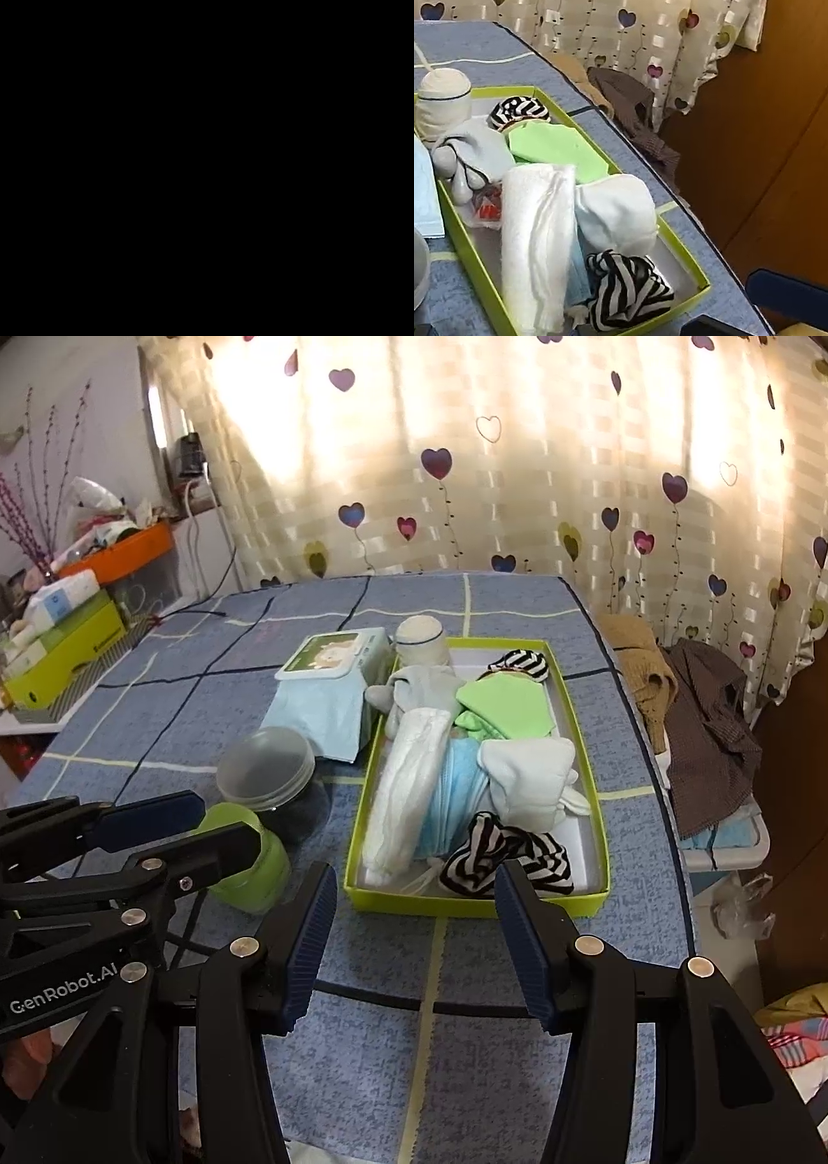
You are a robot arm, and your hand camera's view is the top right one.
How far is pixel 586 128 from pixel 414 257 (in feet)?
0.94

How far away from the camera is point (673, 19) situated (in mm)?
944

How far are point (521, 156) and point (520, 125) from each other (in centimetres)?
4.4

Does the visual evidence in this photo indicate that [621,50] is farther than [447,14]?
Yes

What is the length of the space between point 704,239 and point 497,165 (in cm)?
20.4

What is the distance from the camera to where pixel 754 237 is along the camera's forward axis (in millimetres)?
1071

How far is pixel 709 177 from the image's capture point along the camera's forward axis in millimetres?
1158

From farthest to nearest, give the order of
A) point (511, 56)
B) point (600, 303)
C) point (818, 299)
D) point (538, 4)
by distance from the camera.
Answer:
point (538, 4) → point (511, 56) → point (600, 303) → point (818, 299)

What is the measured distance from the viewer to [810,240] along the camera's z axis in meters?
0.95

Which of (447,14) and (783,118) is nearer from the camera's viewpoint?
(447,14)

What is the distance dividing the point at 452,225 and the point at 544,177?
7.8 centimetres

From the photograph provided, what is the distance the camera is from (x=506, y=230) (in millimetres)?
221

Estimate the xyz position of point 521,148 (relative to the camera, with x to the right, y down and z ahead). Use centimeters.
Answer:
(-7.7, -1.6, 30.1)

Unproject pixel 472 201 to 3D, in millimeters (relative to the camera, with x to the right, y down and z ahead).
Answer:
(-101, 22, 256)

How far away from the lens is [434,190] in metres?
0.23

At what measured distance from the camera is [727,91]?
42.11 inches

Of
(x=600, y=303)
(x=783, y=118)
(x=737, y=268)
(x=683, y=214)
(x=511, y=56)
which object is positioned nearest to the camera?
(x=600, y=303)

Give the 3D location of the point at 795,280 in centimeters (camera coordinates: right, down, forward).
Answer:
(8.1, 4.4, 16.1)

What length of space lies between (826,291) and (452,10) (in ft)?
2.39

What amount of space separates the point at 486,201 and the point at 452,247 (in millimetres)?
42

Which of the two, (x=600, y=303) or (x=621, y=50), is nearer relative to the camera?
(x=600, y=303)

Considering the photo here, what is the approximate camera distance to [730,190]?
111.1 cm

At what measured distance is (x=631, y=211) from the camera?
26.7 centimetres
